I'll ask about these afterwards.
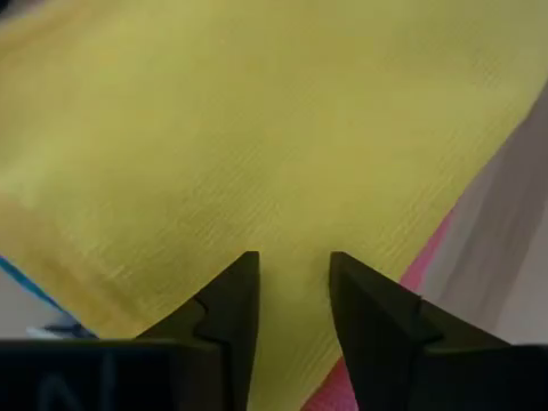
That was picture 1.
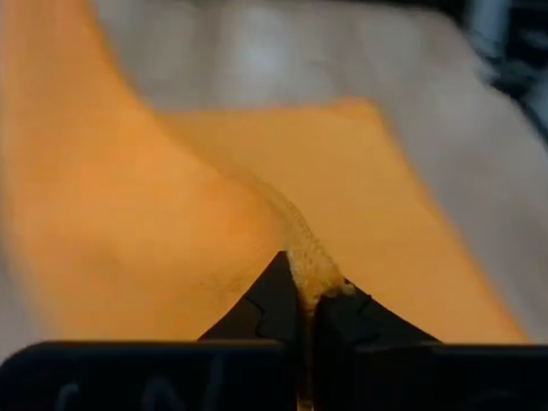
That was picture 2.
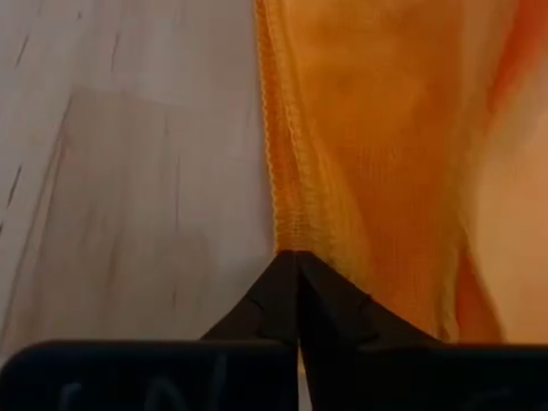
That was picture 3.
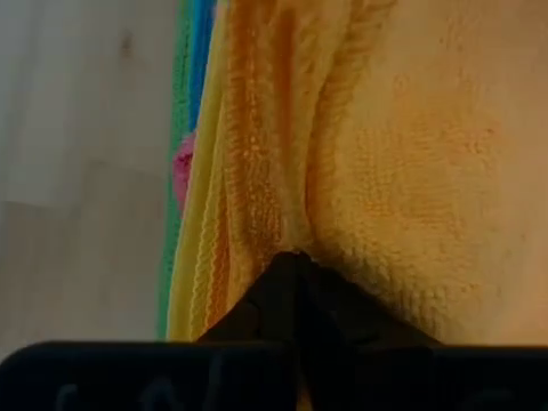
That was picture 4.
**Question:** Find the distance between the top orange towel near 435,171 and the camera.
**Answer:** 11.0 cm.

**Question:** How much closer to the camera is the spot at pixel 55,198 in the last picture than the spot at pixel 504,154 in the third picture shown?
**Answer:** 2.2 cm.

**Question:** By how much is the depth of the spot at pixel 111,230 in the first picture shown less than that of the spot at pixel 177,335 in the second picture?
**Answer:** 6.4 cm.

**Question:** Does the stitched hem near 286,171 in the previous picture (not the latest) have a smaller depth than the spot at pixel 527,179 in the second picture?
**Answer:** Yes.

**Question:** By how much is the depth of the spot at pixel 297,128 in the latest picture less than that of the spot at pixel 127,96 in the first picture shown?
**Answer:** 2.9 cm.

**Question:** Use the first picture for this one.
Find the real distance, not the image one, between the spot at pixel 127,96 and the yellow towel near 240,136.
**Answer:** 4.5 cm.

